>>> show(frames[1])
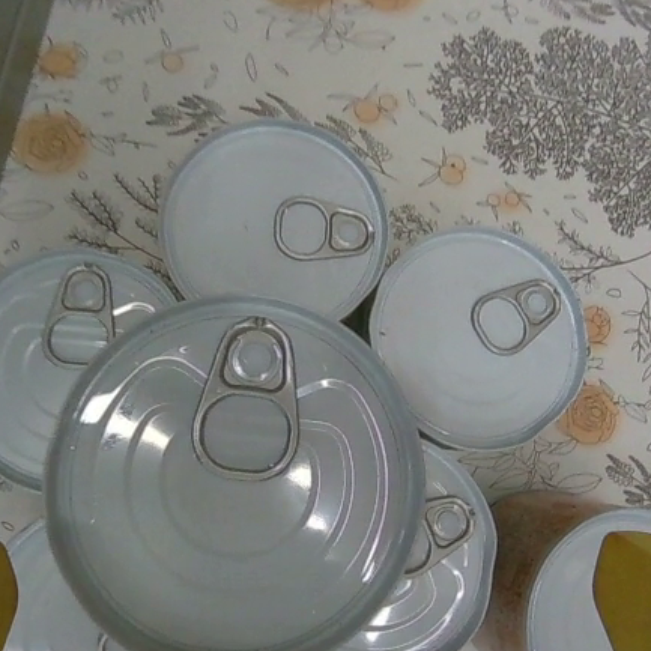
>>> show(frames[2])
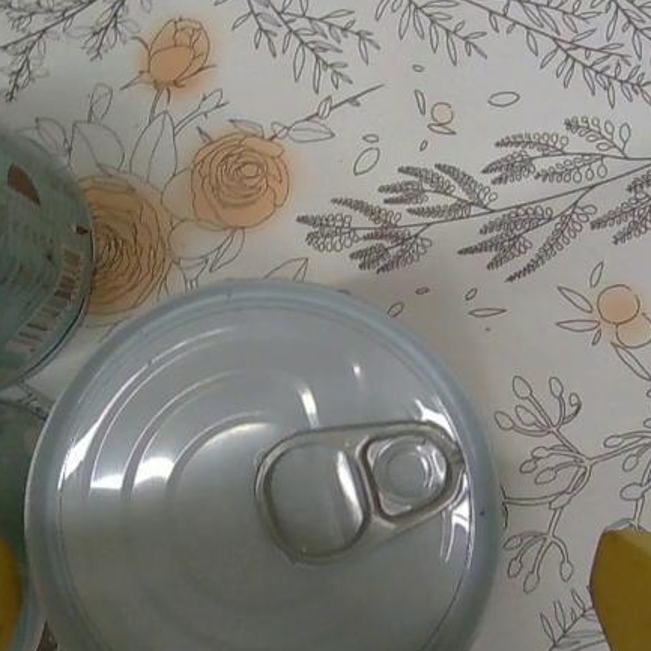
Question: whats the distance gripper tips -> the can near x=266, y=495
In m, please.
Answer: 0.014

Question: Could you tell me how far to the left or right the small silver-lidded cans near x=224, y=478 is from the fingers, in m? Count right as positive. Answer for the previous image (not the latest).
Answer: -0.016

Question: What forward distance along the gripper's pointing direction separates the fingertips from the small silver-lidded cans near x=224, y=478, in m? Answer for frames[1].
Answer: 0.023

